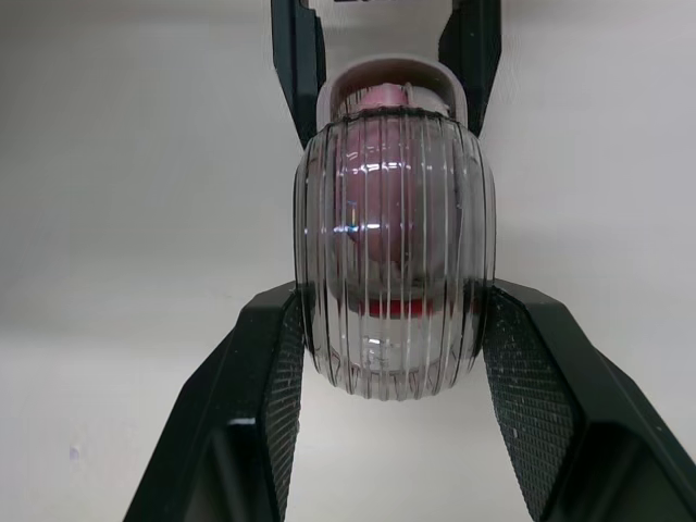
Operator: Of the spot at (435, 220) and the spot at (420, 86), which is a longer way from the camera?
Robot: spot at (420, 86)
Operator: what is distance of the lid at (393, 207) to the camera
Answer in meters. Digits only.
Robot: 0.082
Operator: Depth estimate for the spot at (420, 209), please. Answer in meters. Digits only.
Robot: 0.083
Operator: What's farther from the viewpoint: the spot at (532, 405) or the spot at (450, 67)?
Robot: spot at (450, 67)
